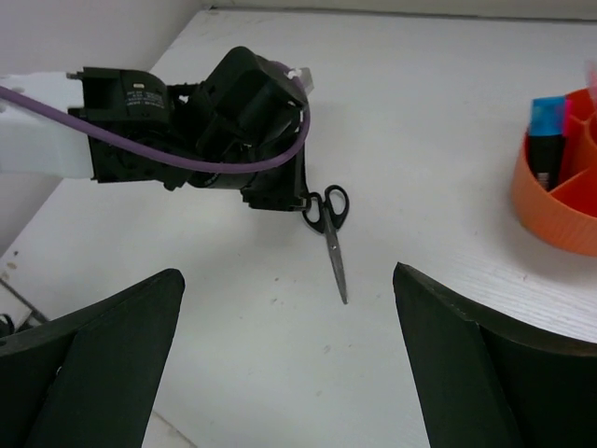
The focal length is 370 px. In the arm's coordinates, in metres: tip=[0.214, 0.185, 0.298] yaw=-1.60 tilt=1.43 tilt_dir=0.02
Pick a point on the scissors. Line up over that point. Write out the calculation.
Scissors: at (335, 245)
Spot straight below the gripper: (383, 379)
Gap right in the image ≈ -0.040 m
Gap up in the image ≈ 0.158 m
Image right, in the arm's axes = (cos(yaw), sin(yaw)) = (cos(-1.60), sin(-1.60)) = (-0.029, -1.000)
Image up, in the arm's axes = (-sin(yaw), cos(yaw)) = (1.000, -0.029)
Move = gap right · image right + gap up · image up = -0.040 · (-0.029, -1.000) + 0.158 · (1.000, -0.029) = (0.159, 0.035) m
Goal = tip + move = (0.214, 0.185) + (0.159, 0.035) = (0.373, 0.220) m
Distance to move = √(0.159² + 0.035²) = 0.163 m
Lined up already (within 0.02 m)? 0.163 ≥ 0.02, so no
